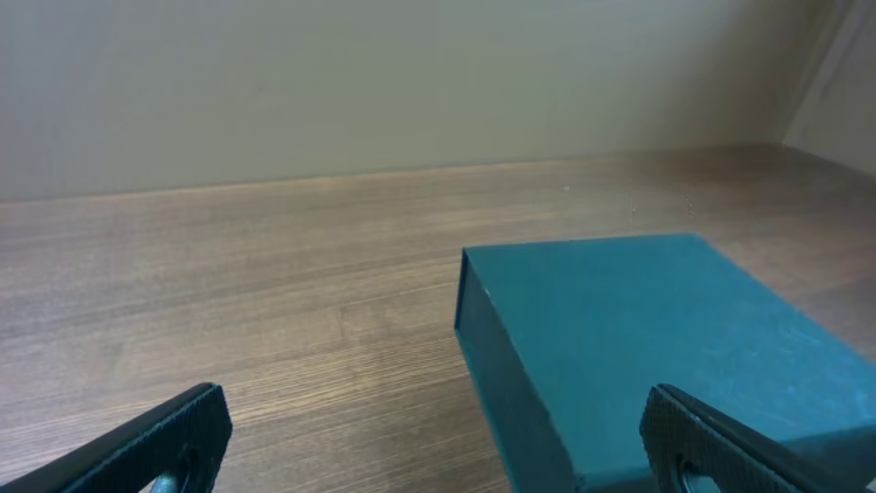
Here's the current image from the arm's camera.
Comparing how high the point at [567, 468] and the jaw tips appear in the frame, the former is lower.
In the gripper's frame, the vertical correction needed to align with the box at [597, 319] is 0.084 meters down.
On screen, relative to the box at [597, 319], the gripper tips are lower.
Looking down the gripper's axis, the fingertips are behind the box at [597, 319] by 0.150 meters.
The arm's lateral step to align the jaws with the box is 0.096 meters to the right.
